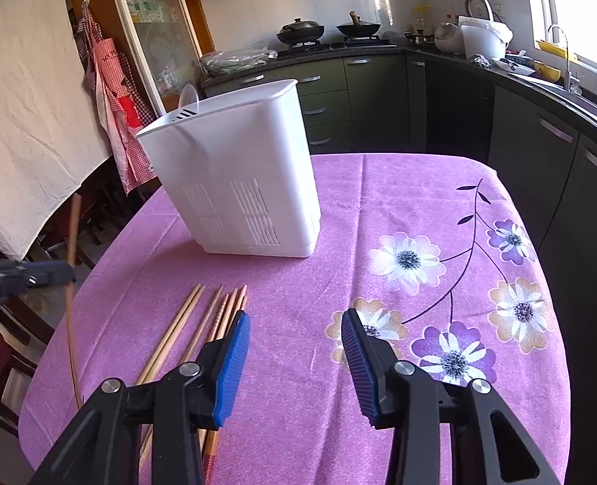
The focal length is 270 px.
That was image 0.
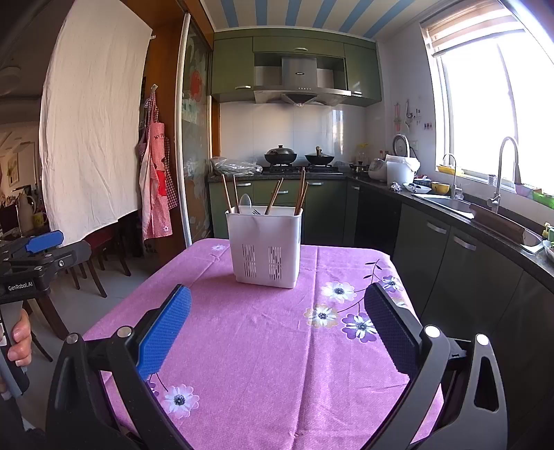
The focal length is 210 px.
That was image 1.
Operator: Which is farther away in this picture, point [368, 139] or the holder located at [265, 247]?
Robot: point [368, 139]
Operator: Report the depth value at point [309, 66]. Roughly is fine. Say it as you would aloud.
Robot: one thousand six hundred eighty-five millimetres
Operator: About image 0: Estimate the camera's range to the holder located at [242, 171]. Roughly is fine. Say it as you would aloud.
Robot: one hundred ninety-nine millimetres
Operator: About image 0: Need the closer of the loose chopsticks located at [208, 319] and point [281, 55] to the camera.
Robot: the loose chopsticks located at [208, 319]
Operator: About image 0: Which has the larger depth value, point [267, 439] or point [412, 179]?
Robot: point [412, 179]
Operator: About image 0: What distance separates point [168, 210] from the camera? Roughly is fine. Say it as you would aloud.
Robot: four hundred one millimetres
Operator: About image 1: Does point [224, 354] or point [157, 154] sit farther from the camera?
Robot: point [157, 154]
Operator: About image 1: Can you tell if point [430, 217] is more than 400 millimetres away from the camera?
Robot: yes
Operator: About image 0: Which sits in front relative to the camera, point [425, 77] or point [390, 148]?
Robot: point [425, 77]
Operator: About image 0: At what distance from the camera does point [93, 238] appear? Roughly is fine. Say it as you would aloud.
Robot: one thousand eight hundred millimetres
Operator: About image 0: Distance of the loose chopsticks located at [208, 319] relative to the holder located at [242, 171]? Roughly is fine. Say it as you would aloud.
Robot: one hundred thirty-six millimetres
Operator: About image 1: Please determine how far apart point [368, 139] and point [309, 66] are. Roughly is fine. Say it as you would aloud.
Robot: one thousand sixty-six millimetres
